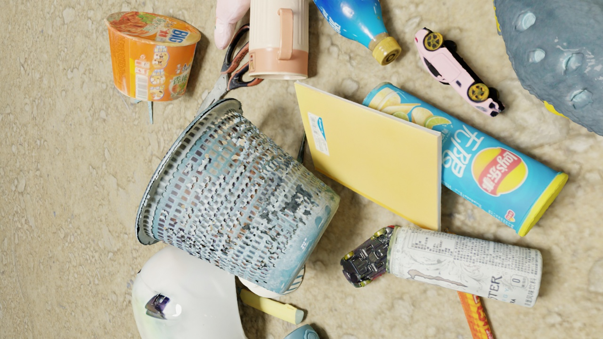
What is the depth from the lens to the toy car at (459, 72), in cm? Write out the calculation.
Edges: (418, 30), (495, 116)
Actual span across the view ≈ 12.1 cm
Apparent span = √((495 - 418)² + (116 - 30)²) = 115 px
Focal length ≈ 430 px
Distance = focal length × actual span / apparent span = 430 × 12.1 / 115 = 45.2 cm
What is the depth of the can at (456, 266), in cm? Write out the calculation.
Edges: (389, 250), (541, 280)
Actual span across the view ≈ 16.3 cm
Apparent span = √((541 - 389)² + (280 - 250)²) = 155 px
Distance = focal length × actual span / apparent span = 430 × 16.3 / 155 = 45.2 cm
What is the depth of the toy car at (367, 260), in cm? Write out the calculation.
Edges: (342, 266), (394, 227)
Actual span across the view ≈ 8.5 cm
Apparent span = √((394 - 342)² + (266 - 227)²) = 65 px
Distance = focal length × actual span / apparent span = 430 × 8.5 / 65 = 56.2 cm
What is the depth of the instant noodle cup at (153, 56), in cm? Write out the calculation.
Edges: (108, 39), (200, 39)
Actual span across the view ≈ 15.7 cm
Apparent span = 200 - 108 = 92 px
Distance = focal length × actual span / apparent span = 430 × 15.7 / 92 = 73.4 cm
